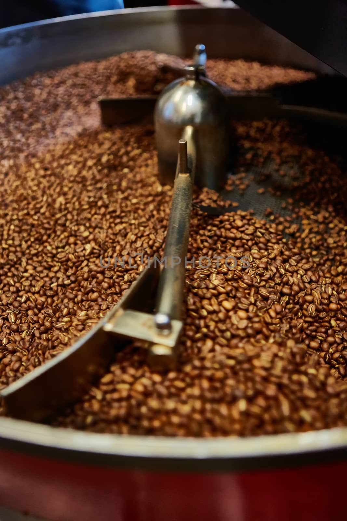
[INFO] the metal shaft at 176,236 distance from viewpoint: 0.509 meters
